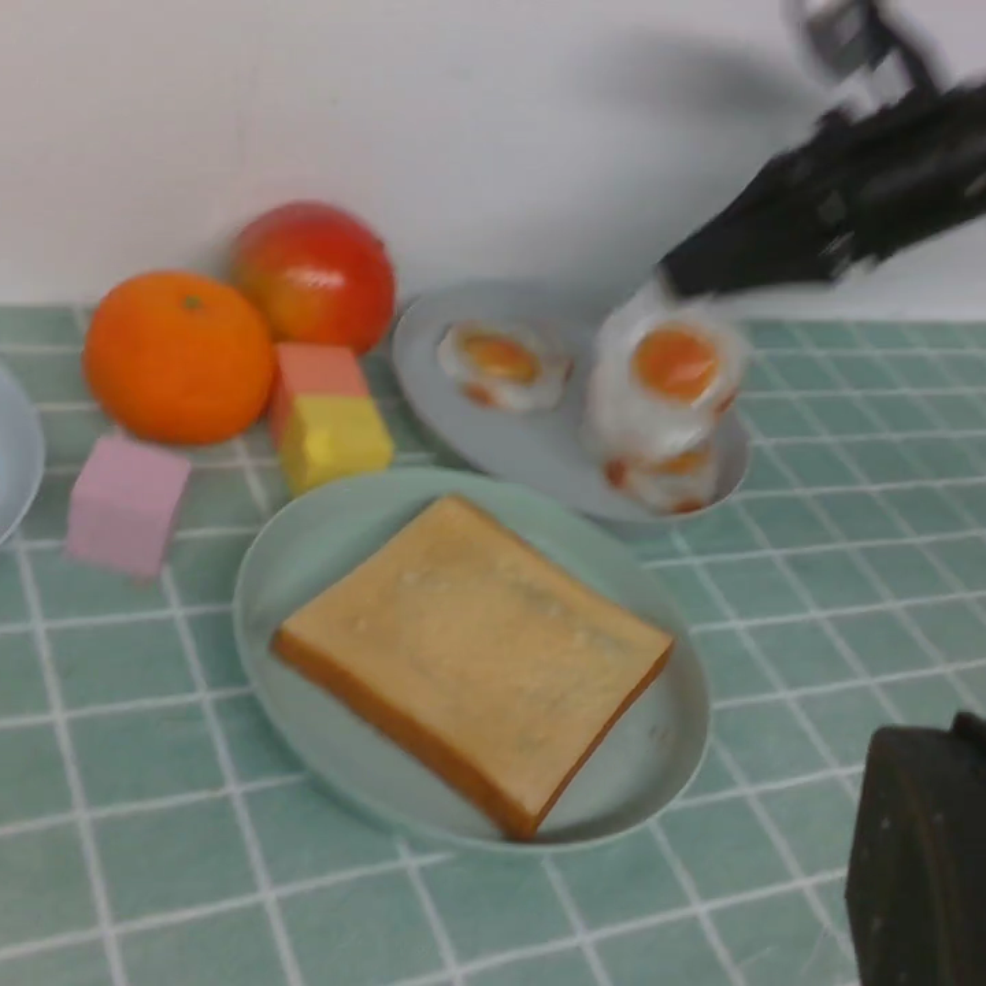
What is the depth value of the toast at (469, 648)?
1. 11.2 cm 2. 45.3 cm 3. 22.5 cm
2.
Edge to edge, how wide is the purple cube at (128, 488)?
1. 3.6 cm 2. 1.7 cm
1.
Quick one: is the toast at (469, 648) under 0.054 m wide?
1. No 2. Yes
1.
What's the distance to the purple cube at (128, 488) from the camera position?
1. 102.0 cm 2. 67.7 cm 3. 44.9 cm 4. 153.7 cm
3.
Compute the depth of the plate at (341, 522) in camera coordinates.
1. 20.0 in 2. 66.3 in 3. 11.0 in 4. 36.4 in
1.
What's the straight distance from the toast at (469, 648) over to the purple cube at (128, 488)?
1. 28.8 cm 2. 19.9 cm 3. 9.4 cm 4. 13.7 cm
4.
